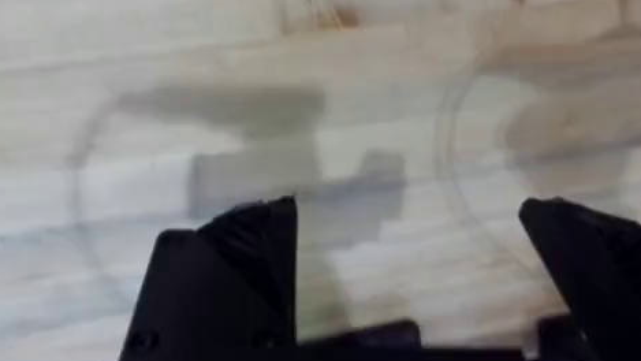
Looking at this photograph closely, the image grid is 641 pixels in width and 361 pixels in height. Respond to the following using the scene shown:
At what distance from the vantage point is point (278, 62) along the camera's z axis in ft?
1.453

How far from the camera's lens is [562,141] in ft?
1.659

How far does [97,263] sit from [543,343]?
44.1cm

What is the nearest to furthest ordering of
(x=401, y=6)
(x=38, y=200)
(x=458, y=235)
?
(x=38, y=200) < (x=401, y=6) < (x=458, y=235)

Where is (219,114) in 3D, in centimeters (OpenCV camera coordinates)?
(-9.0, -5.9, 43.7)

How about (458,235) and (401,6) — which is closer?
(401,6)

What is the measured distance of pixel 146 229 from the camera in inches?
17.14

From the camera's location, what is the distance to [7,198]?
0.410 metres

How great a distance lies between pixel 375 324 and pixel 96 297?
10.22 inches

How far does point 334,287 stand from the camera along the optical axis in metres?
0.476

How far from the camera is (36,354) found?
0.428m

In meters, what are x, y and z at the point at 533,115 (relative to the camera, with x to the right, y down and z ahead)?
(0.208, -0.064, 0.497)

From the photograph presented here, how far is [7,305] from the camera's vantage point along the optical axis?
0.419 m

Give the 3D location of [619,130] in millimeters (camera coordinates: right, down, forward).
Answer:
(301, -50, 517)

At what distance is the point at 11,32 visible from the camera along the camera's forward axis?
15.65 inches

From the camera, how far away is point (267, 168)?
0.451m

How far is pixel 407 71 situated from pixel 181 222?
25.0 cm

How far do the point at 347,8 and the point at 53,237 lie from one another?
1.076ft

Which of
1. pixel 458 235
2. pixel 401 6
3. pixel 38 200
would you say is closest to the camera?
pixel 38 200

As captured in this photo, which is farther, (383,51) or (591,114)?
(591,114)

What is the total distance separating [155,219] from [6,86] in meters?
0.164

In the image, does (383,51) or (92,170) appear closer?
(92,170)

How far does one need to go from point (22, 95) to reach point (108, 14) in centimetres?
9.9
